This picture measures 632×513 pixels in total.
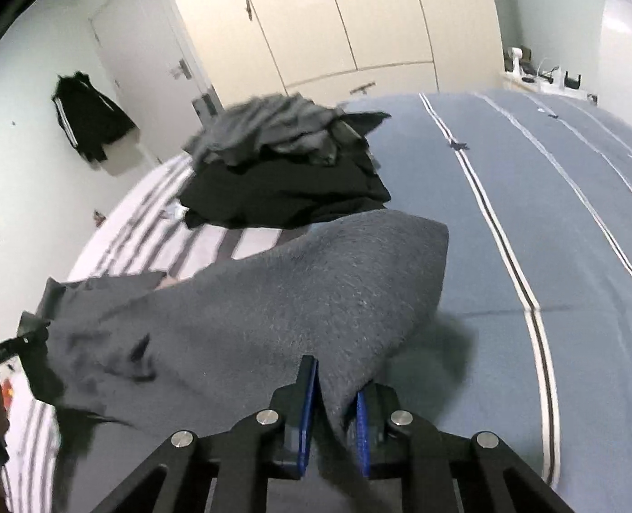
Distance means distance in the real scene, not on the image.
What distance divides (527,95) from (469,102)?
26.1cm

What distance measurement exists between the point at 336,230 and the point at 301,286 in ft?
0.113

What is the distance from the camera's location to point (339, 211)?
1.145 feet

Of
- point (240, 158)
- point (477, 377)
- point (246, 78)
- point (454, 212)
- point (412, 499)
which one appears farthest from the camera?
point (246, 78)

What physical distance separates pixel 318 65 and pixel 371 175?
116.3 centimetres

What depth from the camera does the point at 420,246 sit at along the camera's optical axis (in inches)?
5.12

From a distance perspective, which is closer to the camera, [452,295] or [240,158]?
[452,295]

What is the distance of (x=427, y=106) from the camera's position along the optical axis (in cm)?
58.2

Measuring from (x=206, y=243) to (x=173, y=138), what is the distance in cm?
224.8

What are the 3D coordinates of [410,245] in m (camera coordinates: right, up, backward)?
(0.045, 0.006, -0.130)

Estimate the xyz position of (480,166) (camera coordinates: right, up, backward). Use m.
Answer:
(0.239, 0.140, -0.348)

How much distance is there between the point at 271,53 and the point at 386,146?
1.157m

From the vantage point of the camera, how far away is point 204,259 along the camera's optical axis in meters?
0.376

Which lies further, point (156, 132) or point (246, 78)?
point (156, 132)

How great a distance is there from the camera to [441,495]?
39 mm

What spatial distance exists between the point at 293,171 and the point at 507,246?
28.0 cm

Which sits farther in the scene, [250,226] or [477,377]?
[250,226]

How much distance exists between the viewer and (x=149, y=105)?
1853 mm

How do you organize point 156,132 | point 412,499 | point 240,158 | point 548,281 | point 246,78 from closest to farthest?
point 412,499, point 548,281, point 240,158, point 246,78, point 156,132

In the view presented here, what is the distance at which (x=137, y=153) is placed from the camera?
2.074m

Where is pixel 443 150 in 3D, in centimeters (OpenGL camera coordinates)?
(20.5, 18.1, -40.6)

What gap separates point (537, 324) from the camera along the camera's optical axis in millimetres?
169

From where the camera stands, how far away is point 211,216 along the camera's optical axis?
0.424 m
